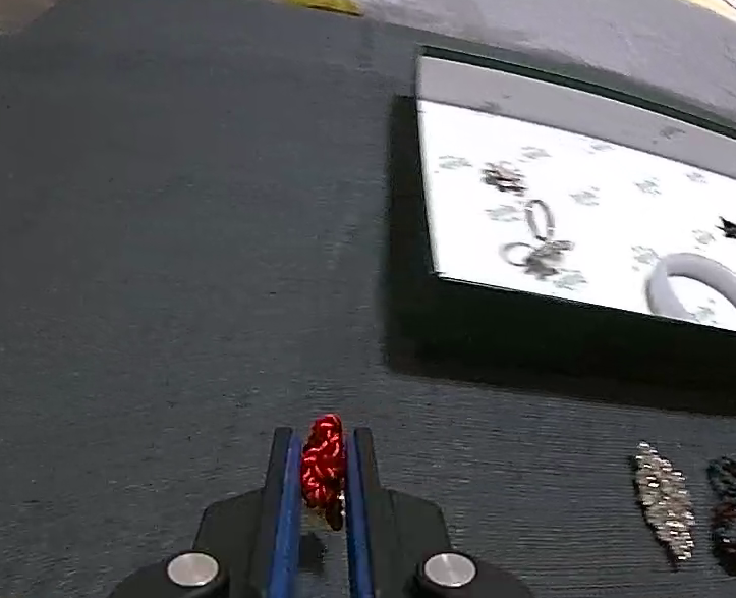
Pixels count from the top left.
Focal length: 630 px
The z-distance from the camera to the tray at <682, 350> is 211 millimeters.
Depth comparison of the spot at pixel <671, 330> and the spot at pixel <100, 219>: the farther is the spot at pixel <100, 219>.
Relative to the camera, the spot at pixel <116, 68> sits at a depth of 338 millimeters.
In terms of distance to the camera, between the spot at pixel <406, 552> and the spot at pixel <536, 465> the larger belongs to the spot at pixel <536, 465>.
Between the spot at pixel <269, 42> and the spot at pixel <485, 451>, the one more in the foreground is the spot at pixel <485, 451>.
